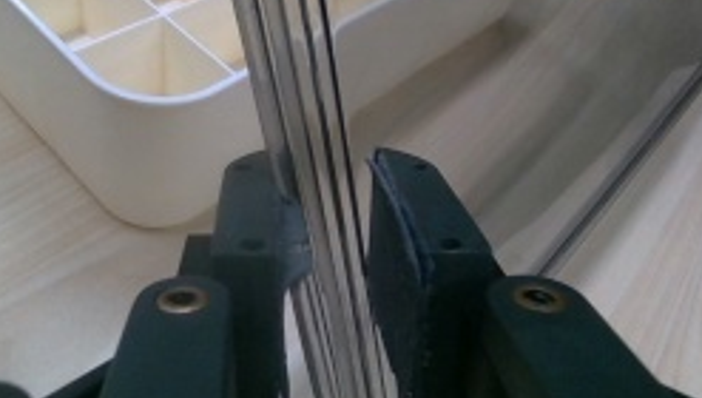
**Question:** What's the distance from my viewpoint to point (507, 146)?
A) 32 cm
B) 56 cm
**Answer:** A) 32 cm

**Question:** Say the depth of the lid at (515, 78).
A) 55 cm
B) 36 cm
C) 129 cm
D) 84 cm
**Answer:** B) 36 cm

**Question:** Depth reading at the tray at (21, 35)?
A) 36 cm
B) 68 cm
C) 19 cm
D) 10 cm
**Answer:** C) 19 cm

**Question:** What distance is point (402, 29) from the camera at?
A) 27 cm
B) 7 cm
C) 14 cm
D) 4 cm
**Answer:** A) 27 cm

